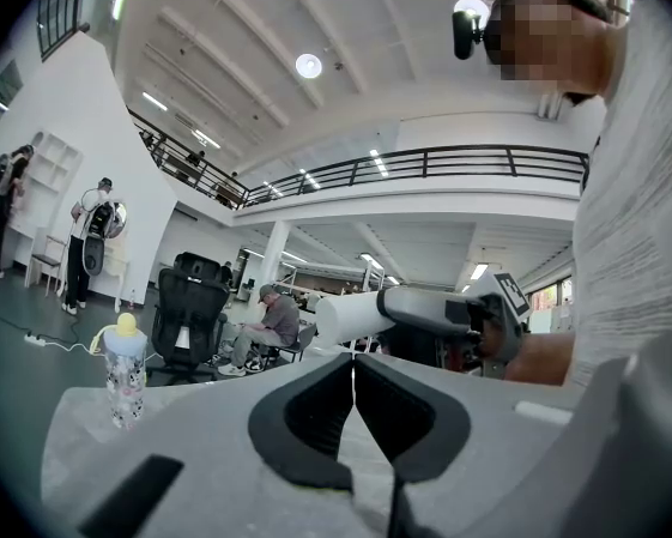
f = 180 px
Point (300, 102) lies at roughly 4.05 metres from the camera.
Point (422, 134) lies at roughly 2.67 metres from the camera.
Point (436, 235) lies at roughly 3.21 metres from the camera.
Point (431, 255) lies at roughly 4.06 metres from the camera.
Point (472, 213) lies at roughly 1.74 metres from the camera.
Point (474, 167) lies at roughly 1.97 metres from the camera.
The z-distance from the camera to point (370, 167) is 3.01 metres.
